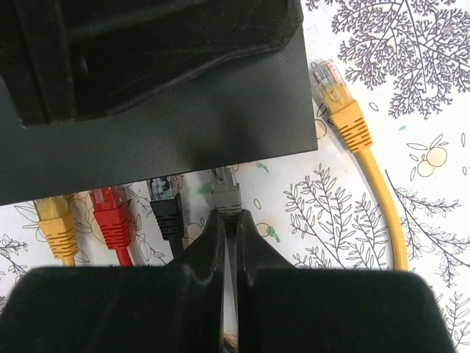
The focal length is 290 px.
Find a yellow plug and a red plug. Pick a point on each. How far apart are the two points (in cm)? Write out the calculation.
Yellow plug: pixel (56, 218), depth ≈ 14.0 cm
Red plug: pixel (108, 201), depth ≈ 14.1 cm
Difference across the image ≈ 2.7 cm
Depth difference = 14.1 - 14.0 = 0.1 cm
Straight-line distance = √(difference across the image² + depth difference²) = √(2.7² + 0.1²) = 2.7 cm
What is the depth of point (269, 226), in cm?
15.3
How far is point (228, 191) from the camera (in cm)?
13.5
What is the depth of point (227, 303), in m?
0.16
